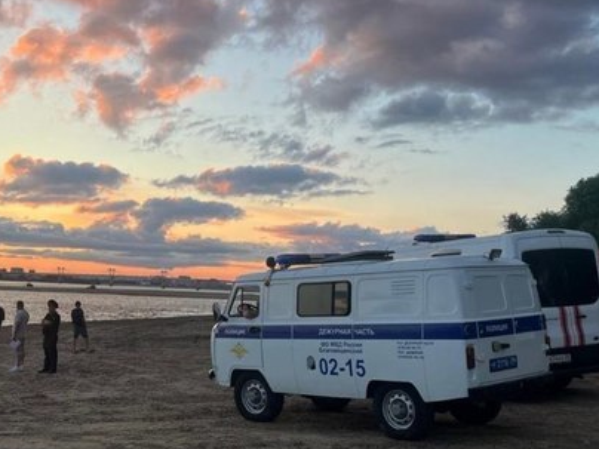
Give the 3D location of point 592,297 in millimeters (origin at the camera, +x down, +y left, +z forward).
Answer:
(1432, -5639, 15533)

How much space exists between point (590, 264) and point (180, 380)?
10.0 m

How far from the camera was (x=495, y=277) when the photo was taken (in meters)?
11.7

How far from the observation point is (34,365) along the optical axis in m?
23.1

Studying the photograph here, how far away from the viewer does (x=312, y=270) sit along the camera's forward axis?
12.6m

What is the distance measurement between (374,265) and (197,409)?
493 cm

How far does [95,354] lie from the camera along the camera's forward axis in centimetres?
2707

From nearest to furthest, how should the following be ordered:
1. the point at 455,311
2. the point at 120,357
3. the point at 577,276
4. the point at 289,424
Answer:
the point at 455,311, the point at 289,424, the point at 577,276, the point at 120,357

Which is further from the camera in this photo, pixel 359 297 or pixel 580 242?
pixel 580 242

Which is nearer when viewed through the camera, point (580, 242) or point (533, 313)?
point (533, 313)

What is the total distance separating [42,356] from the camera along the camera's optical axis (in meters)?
26.1

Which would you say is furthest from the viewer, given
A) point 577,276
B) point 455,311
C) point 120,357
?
point 120,357

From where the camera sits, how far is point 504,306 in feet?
38.0

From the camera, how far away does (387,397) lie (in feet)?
38.3

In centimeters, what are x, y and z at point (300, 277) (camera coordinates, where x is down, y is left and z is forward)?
(89, 0, 1274)

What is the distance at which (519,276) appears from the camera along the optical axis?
12.2m

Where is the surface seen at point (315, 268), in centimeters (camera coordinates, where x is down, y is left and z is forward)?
(73, -24, 1265)

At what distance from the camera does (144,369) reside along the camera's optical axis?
873 inches

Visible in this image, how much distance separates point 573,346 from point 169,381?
9.51 m

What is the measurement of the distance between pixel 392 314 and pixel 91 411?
21.1ft

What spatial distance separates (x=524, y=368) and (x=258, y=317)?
14.1 ft

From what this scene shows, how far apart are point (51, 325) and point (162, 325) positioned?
978 inches

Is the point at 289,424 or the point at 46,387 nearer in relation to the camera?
the point at 289,424
